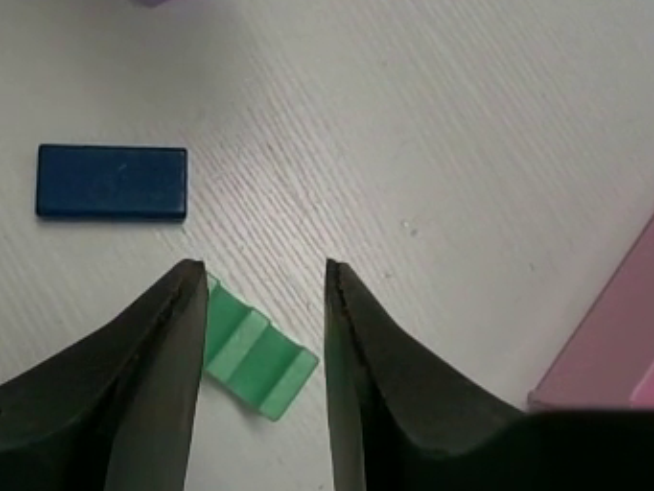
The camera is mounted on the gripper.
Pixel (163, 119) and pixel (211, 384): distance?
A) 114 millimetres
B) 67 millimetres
A

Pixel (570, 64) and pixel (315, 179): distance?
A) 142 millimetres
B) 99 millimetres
A

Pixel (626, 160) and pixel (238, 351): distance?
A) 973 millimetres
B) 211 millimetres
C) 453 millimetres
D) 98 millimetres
B

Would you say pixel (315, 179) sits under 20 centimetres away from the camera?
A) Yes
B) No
B

